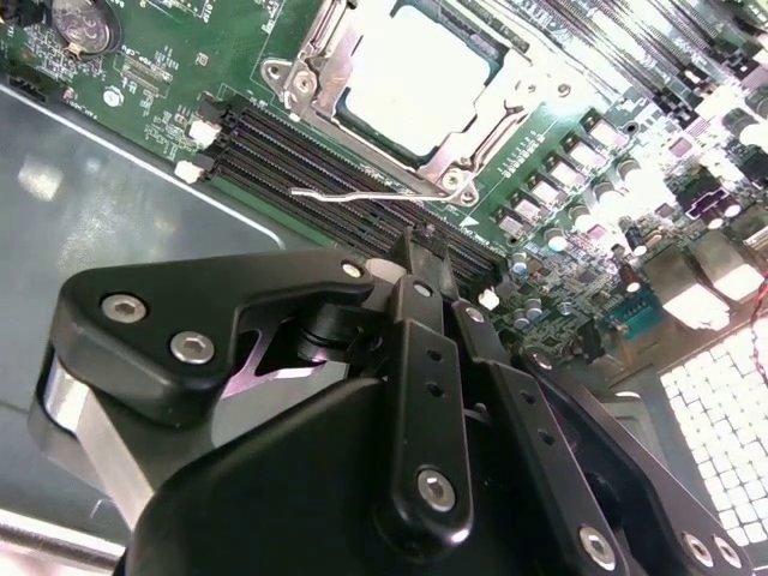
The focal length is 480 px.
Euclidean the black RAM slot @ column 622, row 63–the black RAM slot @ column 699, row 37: 2.4 centimetres
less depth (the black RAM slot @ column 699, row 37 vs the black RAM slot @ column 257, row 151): the black RAM slot @ column 699, row 37
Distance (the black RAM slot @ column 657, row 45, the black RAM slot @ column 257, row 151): 15.4 centimetres
